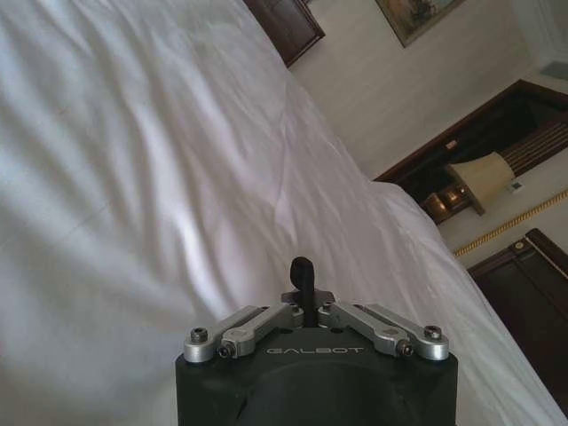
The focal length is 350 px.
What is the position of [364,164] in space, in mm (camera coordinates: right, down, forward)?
(832, -564, 3706)

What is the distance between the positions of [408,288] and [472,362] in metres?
0.302

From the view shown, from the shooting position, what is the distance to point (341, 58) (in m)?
3.159

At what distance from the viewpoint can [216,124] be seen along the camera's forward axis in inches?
14.90

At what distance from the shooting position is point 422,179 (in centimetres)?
365.6

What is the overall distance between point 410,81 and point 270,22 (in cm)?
147.6

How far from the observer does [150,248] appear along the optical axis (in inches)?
7.76

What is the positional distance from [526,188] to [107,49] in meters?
2.811

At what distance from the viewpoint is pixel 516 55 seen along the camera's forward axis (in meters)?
3.183

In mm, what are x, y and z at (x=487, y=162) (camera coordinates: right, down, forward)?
(1361, -372, 2345)

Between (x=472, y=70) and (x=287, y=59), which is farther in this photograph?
(x=472, y=70)

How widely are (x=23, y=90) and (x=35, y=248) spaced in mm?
93

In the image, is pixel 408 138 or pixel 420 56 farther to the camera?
pixel 408 138

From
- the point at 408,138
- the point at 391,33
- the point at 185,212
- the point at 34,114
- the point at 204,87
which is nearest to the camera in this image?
the point at 34,114

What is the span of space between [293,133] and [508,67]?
352.7 cm

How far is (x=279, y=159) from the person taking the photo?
1.484ft

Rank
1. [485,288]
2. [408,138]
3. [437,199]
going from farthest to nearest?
[408,138]
[437,199]
[485,288]

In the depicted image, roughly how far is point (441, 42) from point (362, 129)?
1.009 metres

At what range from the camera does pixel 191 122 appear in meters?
0.343

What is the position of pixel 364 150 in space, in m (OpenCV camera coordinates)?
(0.816, -0.701, 3.635)

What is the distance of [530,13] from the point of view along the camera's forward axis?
118.61 inches

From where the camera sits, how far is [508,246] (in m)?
2.222

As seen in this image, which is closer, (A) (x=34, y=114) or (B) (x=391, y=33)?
(A) (x=34, y=114)
